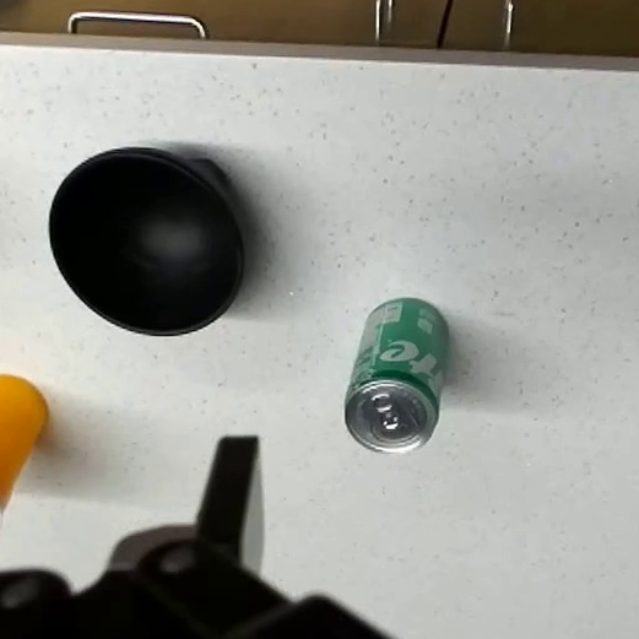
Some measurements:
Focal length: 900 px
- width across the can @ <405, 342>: 54 millimeters
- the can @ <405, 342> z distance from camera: 547 millimeters
